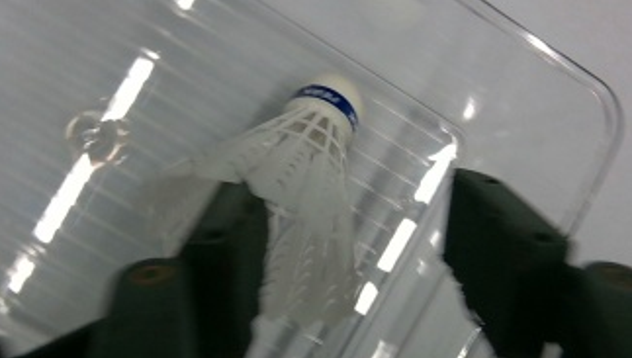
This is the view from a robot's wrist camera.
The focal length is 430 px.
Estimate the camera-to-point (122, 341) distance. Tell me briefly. I'd say 2.2 in.
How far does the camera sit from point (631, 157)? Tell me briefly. Around 7.3 in.
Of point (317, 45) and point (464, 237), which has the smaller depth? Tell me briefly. Point (464, 237) is closer to the camera.
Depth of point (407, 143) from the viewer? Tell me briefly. Point (407, 143) sits about 6.7 in away.
